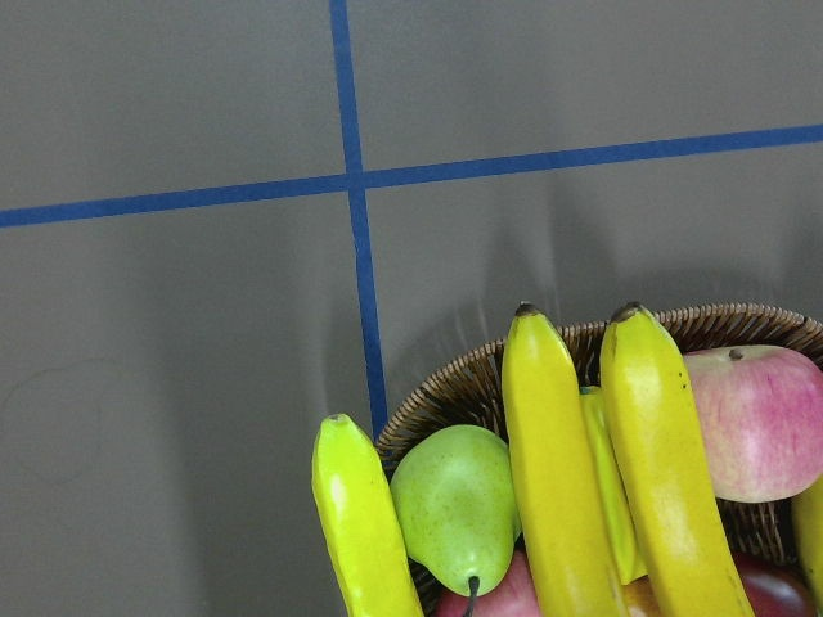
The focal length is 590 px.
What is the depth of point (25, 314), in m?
0.355
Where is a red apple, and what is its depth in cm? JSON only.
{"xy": [760, 418], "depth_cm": 26.7}
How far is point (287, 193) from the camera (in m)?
0.352
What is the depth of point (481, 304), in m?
0.355
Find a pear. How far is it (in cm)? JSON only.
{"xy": [452, 507], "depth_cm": 27.9}
